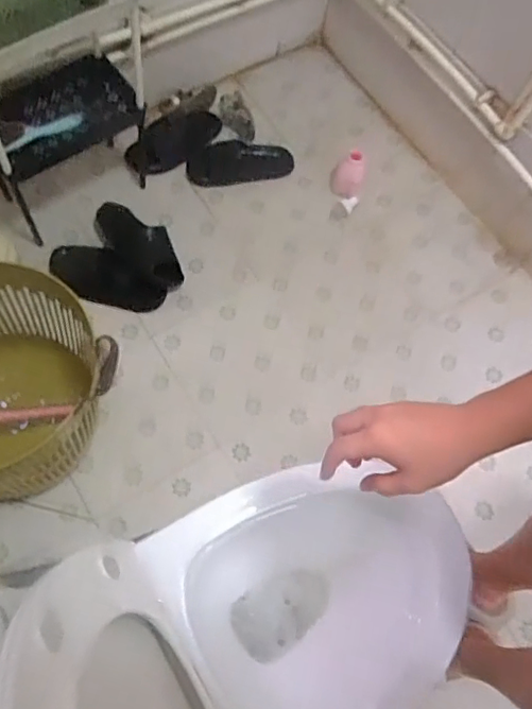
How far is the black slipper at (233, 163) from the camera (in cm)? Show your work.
Opposite edges: (185, 170), (291, 154)
Real size across the view ~ 26.7 cm
Size in the image = sqrt((291 - 185)**2 + (170 - 154)**2) = 107 px
Focal length ~ 600 px
Depth = focal length * real size / size in the image = 600 * 26.7 / 107 = 149.7 cm
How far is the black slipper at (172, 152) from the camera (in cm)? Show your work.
Opposite edges: (129, 168), (216, 114)
Real size across the view ~ 24.9 cm
Size in the image = sqrt((216 - 129)**2 + (168 - 114)**2) = 102 px
Depth = focal length * real size / size in the image = 600 * 24.9 / 102 = 146.5 cm
